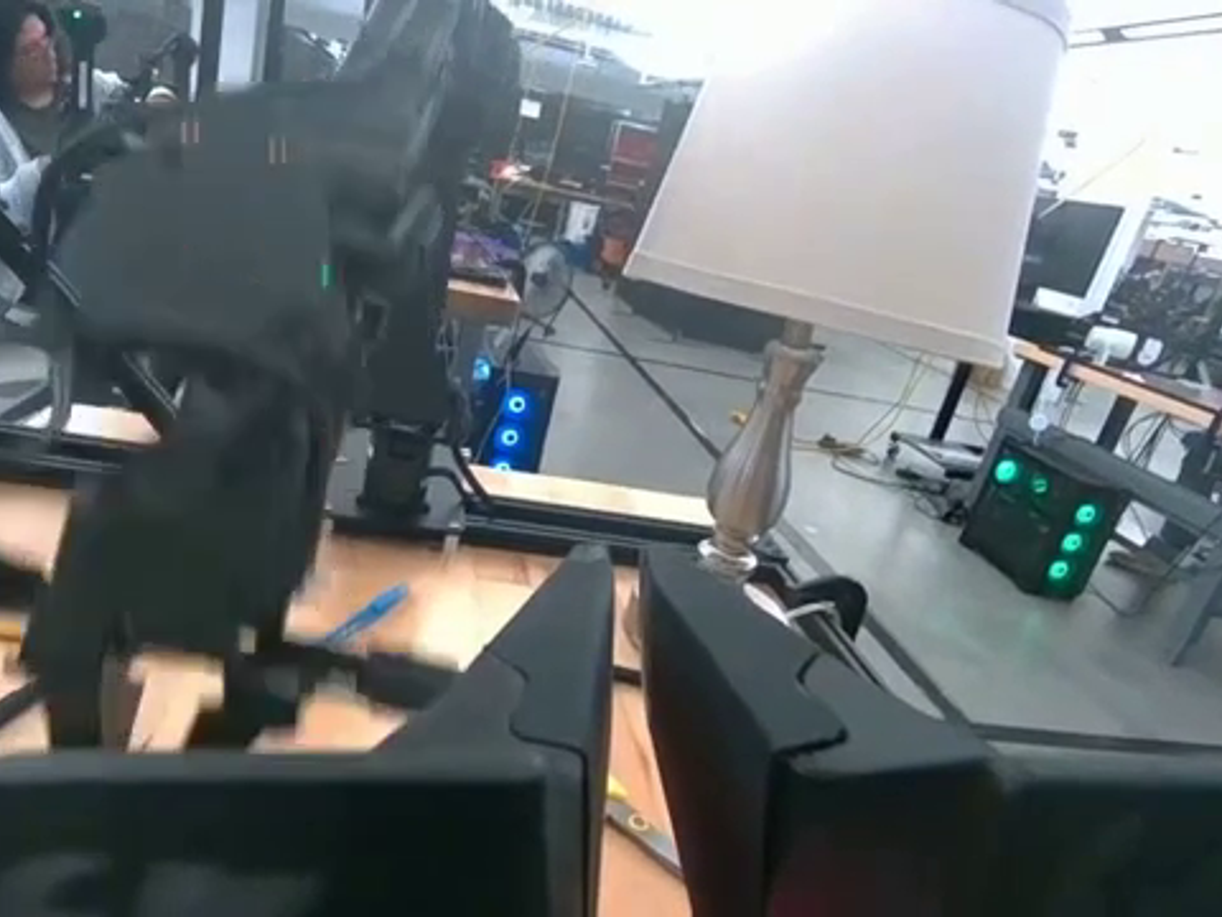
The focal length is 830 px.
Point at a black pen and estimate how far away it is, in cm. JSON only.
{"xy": [3, 711], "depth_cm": 43.1}
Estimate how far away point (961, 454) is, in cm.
440.9
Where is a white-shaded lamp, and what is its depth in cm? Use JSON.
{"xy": [841, 207], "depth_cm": 49.4}
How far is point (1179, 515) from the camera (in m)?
3.159
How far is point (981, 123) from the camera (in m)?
0.505
